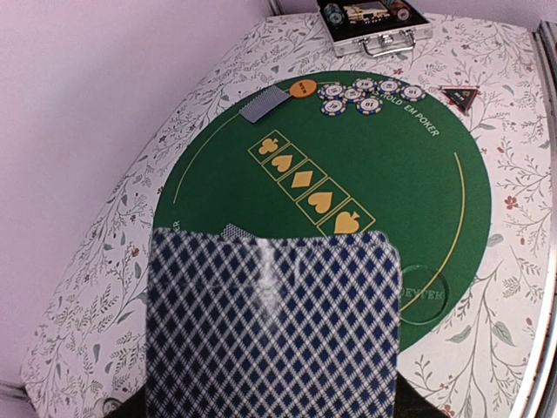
Between the spot at pixel [280, 61] and the spot at pixel [355, 216], what's closest to the camera? Answer in a sentence.
=> That would be the spot at pixel [355, 216].
Between the spot at pixel [135, 382] and the spot at pixel [245, 122], what's closest to the camera? Answer in a sentence.
=> That would be the spot at pixel [135, 382].
Between the spot at pixel [314, 131] and the spot at pixel [301, 212], what's closest to the camera? Answer in a sentence.
=> That would be the spot at pixel [301, 212].
Guess how far the spot at pixel [259, 185] is from the lens. Answer in a sentence.
=> I'd say 0.406 metres.
